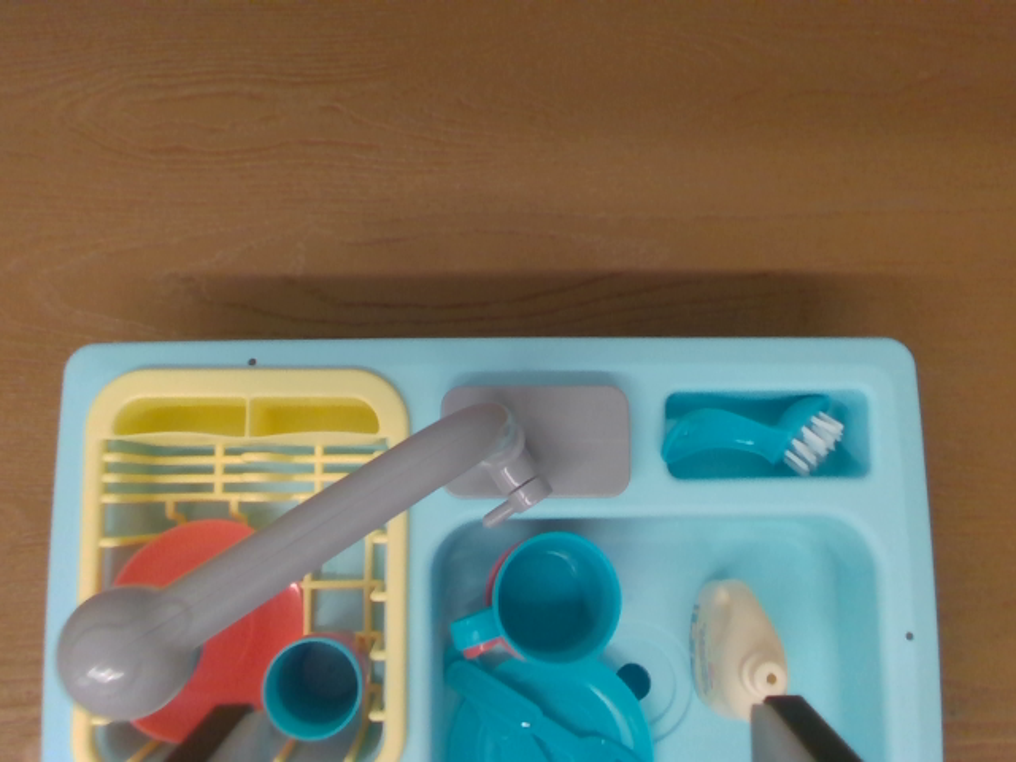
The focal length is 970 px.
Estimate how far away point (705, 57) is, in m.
0.56
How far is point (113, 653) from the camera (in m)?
0.23
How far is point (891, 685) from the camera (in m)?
0.43
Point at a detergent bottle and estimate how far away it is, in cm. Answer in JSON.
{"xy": [737, 648], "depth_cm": 41.3}
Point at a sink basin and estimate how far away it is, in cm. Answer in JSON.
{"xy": [826, 556], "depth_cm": 49.0}
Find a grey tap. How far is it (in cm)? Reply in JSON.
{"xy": [302, 548], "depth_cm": 25.0}
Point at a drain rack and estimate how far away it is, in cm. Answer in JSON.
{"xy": [111, 477], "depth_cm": 43.3}
